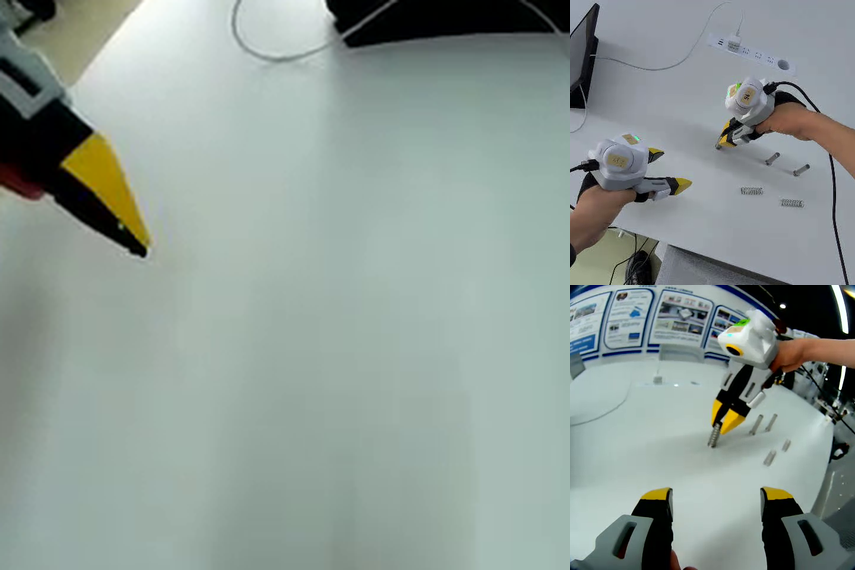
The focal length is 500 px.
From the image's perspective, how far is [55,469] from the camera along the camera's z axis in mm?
185

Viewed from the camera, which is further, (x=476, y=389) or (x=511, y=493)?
(x=476, y=389)

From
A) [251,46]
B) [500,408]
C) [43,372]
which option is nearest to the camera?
[500,408]

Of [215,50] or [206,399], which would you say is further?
[215,50]

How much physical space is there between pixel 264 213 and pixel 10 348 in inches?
5.69

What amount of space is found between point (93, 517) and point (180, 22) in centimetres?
39.8

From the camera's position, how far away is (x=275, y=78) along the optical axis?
12.30 inches

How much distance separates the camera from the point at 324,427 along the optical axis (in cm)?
17.8

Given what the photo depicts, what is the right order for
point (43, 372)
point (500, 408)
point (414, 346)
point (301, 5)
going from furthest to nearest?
1. point (301, 5)
2. point (43, 372)
3. point (414, 346)
4. point (500, 408)

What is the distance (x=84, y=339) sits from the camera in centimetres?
21.9

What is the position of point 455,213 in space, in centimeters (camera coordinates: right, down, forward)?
(7.9, -3.5, 22.5)

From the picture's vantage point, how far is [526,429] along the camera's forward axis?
163 millimetres

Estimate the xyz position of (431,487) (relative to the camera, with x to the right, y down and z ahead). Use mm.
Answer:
(51, 70, 158)

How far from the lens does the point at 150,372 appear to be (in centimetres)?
20.3

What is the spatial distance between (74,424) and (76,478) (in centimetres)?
2.4

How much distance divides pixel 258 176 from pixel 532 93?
182mm

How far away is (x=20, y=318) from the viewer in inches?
9.26

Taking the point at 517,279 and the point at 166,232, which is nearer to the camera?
the point at 517,279

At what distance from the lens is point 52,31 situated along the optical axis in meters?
2.407

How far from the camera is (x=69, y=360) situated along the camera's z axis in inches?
8.43

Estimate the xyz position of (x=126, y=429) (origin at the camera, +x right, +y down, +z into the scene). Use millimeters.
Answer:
(-66, 57, 190)

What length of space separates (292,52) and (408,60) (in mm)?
81

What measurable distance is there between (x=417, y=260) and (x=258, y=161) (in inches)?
4.13
